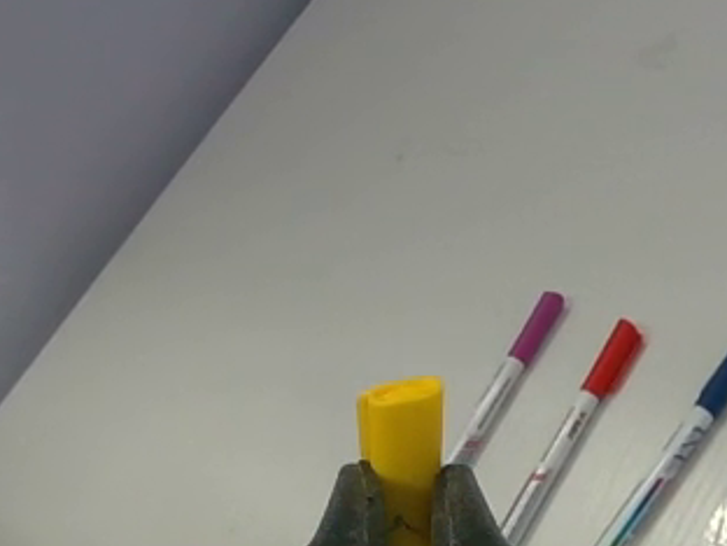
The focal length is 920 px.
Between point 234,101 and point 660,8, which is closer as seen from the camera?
point 660,8

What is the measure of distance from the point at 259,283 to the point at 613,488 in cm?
30.8

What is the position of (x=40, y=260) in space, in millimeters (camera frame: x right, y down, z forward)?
(-258, -9, 754)

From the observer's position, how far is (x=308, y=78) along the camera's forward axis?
0.76 m

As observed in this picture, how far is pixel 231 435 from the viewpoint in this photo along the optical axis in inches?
21.45

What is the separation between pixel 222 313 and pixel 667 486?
0.34m

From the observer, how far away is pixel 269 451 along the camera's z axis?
52.1 cm

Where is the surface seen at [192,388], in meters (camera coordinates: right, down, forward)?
(-0.110, 0.075, 0.594)

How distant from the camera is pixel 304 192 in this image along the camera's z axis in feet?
2.18

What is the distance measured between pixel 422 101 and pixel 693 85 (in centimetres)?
19.8

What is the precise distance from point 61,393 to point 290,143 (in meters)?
0.25

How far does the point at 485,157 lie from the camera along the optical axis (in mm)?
581

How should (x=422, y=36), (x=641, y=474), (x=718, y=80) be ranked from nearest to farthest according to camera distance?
(x=641, y=474)
(x=718, y=80)
(x=422, y=36)

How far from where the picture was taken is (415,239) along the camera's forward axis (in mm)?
568

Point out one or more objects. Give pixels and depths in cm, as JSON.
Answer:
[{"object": "yellow cap", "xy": [404, 416], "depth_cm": 13.3}, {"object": "purple-capped pen", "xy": [534, 320], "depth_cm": 46.3}]

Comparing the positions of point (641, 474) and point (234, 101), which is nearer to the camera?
point (641, 474)

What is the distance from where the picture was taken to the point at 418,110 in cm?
65.3

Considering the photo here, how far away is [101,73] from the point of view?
2.505ft
